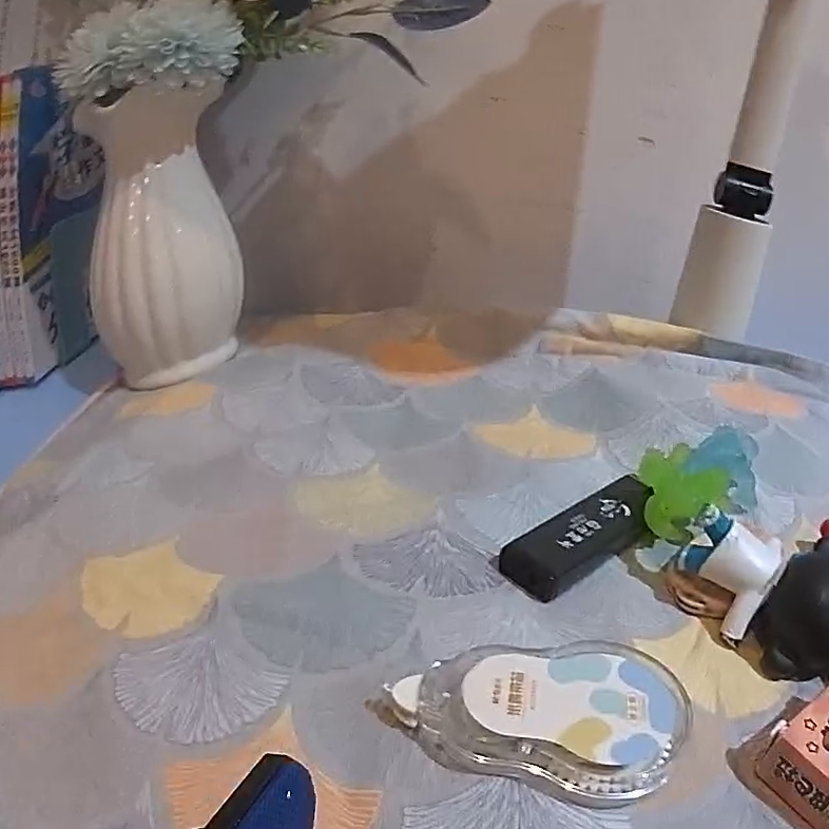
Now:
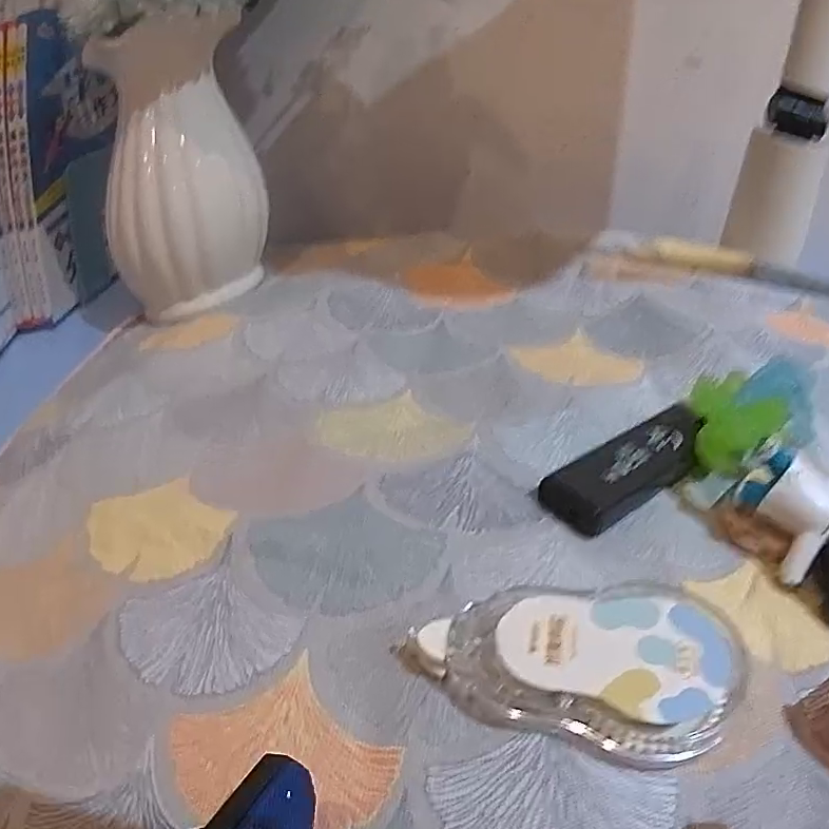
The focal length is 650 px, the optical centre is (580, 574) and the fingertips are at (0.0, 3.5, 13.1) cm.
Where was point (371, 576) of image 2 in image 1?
[348, 637]
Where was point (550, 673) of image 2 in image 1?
[511, 722]
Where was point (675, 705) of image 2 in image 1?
[625, 749]
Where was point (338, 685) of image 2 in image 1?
[319, 734]
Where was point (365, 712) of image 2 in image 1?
[344, 759]
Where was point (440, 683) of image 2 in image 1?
[412, 733]
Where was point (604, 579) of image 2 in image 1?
[560, 638]
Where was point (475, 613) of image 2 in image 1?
[443, 670]
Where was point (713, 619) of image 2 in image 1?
[659, 673]
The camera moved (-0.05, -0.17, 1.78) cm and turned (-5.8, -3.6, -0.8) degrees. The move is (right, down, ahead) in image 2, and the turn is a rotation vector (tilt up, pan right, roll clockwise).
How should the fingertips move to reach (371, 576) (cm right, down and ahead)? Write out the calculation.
Same point in image 1: (348, 637)
Lens distortion: too large to triangulate
Depth ≈ 17.3 cm
Right of the camera ≈ -5.8 cm
Down from the camera ≈ 0.1 cm
Offset = (right, down, depth) − fingertips = (-5.8, 0.1, 17.3) − (0.0, 3.5, 13.1) = (-5.8, -3.4, 4.2) cm
Between the fingers? no
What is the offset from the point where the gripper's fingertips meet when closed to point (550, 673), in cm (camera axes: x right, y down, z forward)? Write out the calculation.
Same point in image 1: (511, 722)
Lens distortion: too large to triangulate
Depth ≈ 14.4 cm
Right of the camera = (x − centre x) × depth ÷ focal length = (550 − 580) × 14.4 ÷ 650 = -0.7 cm
Down from the camera = (y − centre y) × depth ÷ focal length = (673 − 574) × 14.4 ÷ 650 = 2.2 cm
Offset = (right, down, depth) − fingertips = (-0.7, 2.2, 14.4) − (0.0, 3.5, 13.1) = (-0.7, -1.3, 1.3) cm
Between the fingers? no
